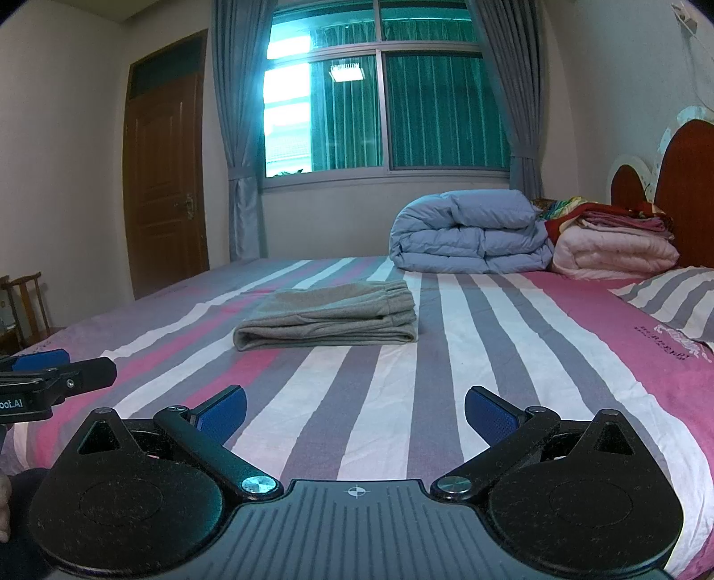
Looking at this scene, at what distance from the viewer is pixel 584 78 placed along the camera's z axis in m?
1.179

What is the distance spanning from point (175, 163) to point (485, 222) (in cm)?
198.6

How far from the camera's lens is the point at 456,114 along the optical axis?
5.487 feet

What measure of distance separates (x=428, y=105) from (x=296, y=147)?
0.846m

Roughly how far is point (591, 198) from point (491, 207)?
1084mm

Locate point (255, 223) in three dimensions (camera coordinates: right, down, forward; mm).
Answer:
(-593, -485, 1828)

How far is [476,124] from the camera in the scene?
65.68 inches

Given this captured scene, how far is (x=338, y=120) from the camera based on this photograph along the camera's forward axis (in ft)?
5.855

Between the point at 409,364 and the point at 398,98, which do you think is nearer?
the point at 409,364

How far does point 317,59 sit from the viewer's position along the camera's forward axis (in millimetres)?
1648

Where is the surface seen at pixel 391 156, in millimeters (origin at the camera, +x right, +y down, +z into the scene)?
(195, -871, 1776)

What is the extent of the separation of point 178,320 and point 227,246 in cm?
145.5

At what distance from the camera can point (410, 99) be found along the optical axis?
1.689m

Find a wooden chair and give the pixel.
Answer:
[27,304]

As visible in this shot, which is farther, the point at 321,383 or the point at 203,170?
the point at 203,170

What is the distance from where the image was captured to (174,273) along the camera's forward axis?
2063 mm

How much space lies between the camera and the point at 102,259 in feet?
6.210

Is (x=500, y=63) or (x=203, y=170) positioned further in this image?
(x=203, y=170)
